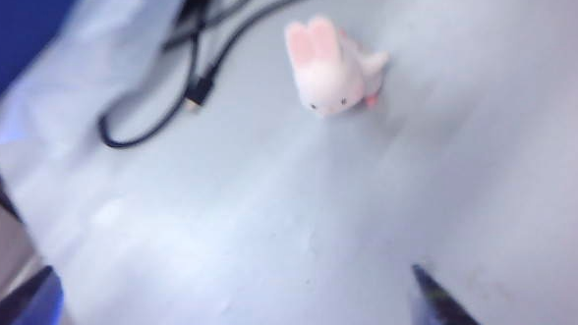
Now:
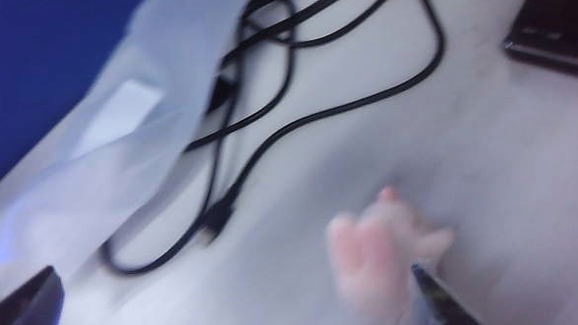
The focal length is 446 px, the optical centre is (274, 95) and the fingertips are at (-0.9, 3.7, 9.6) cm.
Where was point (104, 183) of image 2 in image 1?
[96, 66]
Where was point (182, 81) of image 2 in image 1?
out of view
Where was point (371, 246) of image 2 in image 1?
[319, 39]
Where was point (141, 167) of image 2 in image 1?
[128, 48]
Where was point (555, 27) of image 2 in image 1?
out of view
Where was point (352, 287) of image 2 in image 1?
[307, 75]
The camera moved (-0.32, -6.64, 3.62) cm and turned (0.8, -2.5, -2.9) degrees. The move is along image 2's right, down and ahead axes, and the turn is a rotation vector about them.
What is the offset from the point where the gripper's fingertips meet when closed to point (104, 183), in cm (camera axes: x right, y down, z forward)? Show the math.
Match in image 1: (96, 66)
Lens distortion: small
Without the rotation = (96, 66) rotated by (-0.8, 2.5, 2.9) degrees = (120, 64)
Disparity in y = 64 - 183 = -119 px
Pixels from centre = 64 - 95 = -31 px
Depth = (focal length * move down - pixels from centre * move ahead) / disparity = (446 * (-6.64) - (-31) * 3.62) / (-119) = (-2961.44 - (-112.22)) / (-119) = -2849.22 / (-119) = 23.9 cm
Right of the camera = (x - centre x) * depth / focal length = (104 - 274) * 23.9 / 446 = -9.1 cm
Down from the camera = (y - centre y) * depth / focal length = (183 - 95) * 23.9 / 446 = 4.7 cm
Offset = (right, down, depth) - fingertips = (-9.1, 4.7, 23.9) - (-0.9, 3.7, 9.6) = (-8.2, 1.0, 14.3) cm
Between the fingers? no
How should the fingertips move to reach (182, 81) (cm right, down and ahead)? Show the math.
Match in image 1: out of view, so can't triangulate
Depth ≈ 25.9 cm
Right of the camera = (x - centre x) * depth / focal length = (182 - 274) * 25.9 / 446 = -5.3 cm
Down from the camera = (y - centre y) * depth / focal length = (81 - 95) * 25.9 / 446 = -0.8 cm
Offset = (right, down, depth) - fingertips = (-5.3, -0.8, 25.9) - (-0.9, 3.7, 9.6) = (-4.4, -4.5, 16.3) cm
Between the fingers? no
